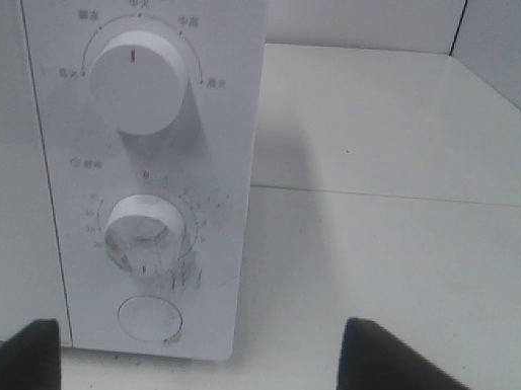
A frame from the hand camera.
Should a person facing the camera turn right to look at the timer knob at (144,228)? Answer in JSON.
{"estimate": "yes"}

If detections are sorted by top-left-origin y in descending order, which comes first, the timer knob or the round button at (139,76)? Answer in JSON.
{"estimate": "the timer knob"}

